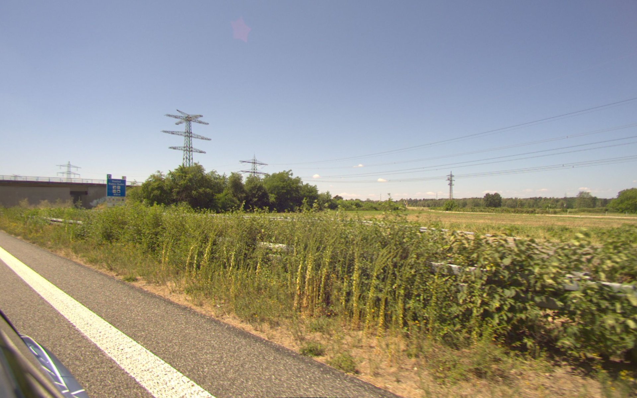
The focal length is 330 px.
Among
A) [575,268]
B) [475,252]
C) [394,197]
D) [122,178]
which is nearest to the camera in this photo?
[575,268]

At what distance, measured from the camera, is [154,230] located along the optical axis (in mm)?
8298

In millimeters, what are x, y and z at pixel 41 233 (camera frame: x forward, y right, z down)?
(13828, -11372, 1448)

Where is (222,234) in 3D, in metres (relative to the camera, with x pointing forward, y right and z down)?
(6.92, -1.90, 0.74)

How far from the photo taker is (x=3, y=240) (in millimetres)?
13795

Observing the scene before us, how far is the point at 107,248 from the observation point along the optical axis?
10.8 m

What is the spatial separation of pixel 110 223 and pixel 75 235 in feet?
12.5

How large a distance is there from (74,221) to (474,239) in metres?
14.3

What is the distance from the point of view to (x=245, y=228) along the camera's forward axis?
239 inches

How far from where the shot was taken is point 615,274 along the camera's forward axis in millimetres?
2589

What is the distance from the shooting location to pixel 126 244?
9295 millimetres

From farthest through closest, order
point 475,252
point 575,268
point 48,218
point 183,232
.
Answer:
1. point 48,218
2. point 183,232
3. point 475,252
4. point 575,268

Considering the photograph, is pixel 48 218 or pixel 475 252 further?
pixel 48 218

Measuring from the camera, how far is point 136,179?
72340 millimetres

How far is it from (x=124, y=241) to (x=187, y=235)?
127 inches

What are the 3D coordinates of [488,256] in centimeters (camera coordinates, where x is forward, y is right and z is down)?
(356, 188, 61)

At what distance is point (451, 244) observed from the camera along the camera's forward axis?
3.85 metres

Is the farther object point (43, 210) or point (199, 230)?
point (43, 210)

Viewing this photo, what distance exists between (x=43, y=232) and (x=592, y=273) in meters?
19.1

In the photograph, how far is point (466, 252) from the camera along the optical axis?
3.71m

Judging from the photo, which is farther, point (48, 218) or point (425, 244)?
point (48, 218)

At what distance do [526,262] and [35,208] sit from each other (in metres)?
27.2

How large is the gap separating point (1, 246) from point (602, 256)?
16.5 m
